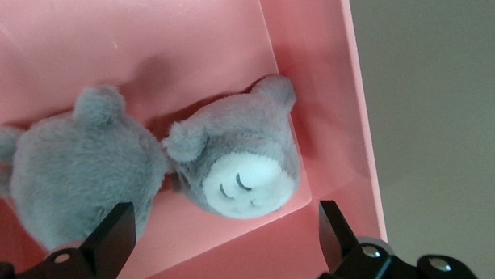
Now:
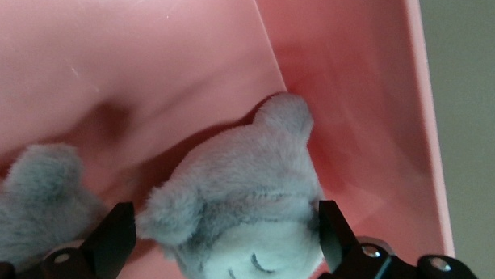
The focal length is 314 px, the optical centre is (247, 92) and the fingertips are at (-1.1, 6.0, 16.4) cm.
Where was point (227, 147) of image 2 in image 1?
[227, 104]
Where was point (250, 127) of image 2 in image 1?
[246, 94]
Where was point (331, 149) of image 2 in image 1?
[308, 120]
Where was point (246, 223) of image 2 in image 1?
[235, 152]
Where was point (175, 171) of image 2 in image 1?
[191, 118]
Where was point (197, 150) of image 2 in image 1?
[207, 106]
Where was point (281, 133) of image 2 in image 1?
[268, 101]
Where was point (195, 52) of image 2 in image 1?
[211, 36]
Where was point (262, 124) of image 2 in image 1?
[255, 94]
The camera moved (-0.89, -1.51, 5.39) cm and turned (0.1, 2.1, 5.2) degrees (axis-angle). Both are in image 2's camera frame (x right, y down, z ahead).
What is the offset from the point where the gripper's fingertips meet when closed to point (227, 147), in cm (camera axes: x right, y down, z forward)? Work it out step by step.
Same point in image 1: (227, 104)
Lens distortion: small
Corrected for the turn = (227, 104) rotated by (-0.1, -2.1, -5.2) degrees = (217, 107)
Shift in y = 107 − 147 = -40 px
Pixels from centre = 107 − 92 = 15 px
Depth = (focal length × move down − pixels from centre × move ahead) ÷ shift = (314 × (-1.51) − 15 × 5.39) ÷ (-40) = (-474.14 − 80.85) ÷ (-40) = -554.99 ÷ (-40) = 13.9 cm
Right of the camera = (x − centre x) × depth ÷ focal length = (227 − 247) × 13.9 ÷ 314 = -0.9 cm
Down from the camera = (y − centre y) × depth ÷ focal length = (147 − 92) × 13.9 ÷ 314 = 2.4 cm
From the fingertips = (right, down, depth) − fingertips = (-0.9, 2.4, 13.9) − (-1.1, 6.0, 16.4) = (0.2, -3.6, -2.5) cm
Between the fingers? no
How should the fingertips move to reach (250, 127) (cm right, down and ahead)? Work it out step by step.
Same point in image 1: (246, 94)
Lens distortion: small
Corrected for the turn = (246, 94) rotated by (-0.1, -2.1, -5.2) degrees = (235, 95)
Shift in y = 95 − 127 = -32 px
Pixels from centre = 95 − 92 = 3 px
Depth = (focal length × move down − pixels from centre × move ahead) ÷ shift = (314 × (-1.51) − 3 × 5.39) ÷ (-32) = (-474.14 − 16.17) ÷ (-32) = -490.31 ÷ (-32) = 15.3 cm
Right of the camera = (x − centre x) × depth ÷ focal length = (250 − 247) × 15.3 ÷ 314 = 0.1 cm
Down from the camera = (y − centre y) × depth ÷ focal length = (127 − 92) × 15.3 ÷ 314 = 1.7 cm
From the fingertips = (right, down, depth) − fingertips = (0.1, 1.7, 15.3) − (-1.1, 6.0, 16.4) = (1.2, -4.3, -1.1) cm
Between the fingers? no
